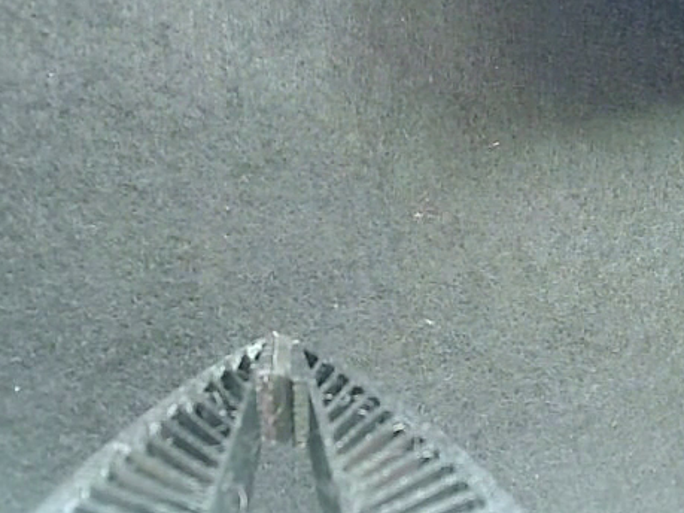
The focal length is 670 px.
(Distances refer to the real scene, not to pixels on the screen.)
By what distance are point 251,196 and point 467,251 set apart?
0.056 meters

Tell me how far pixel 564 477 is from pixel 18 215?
14.0cm

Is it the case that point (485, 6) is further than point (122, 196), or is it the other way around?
point (485, 6)

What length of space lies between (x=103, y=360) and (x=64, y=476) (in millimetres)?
25

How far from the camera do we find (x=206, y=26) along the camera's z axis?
16.6 centimetres

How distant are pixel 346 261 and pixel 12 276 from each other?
2.94 inches

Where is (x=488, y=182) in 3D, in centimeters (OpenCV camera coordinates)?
(3.8, -1.9, 17.7)

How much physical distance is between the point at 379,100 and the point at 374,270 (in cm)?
4.4

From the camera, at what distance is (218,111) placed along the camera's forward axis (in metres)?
0.162

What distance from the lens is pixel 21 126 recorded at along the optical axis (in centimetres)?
15.1

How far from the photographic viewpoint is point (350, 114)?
0.171 m

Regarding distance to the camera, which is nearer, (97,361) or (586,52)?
(97,361)

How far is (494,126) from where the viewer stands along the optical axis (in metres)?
0.181

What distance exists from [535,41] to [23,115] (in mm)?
134

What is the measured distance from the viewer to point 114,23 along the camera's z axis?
16.1 centimetres

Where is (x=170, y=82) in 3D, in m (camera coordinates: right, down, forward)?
(-0.041, -0.042, 0.161)

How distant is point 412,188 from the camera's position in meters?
0.171

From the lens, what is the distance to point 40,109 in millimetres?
152

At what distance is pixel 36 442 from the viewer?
0.139 m

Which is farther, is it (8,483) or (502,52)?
(502,52)

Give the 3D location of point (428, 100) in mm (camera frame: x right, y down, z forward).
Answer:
(22, -41, 177)
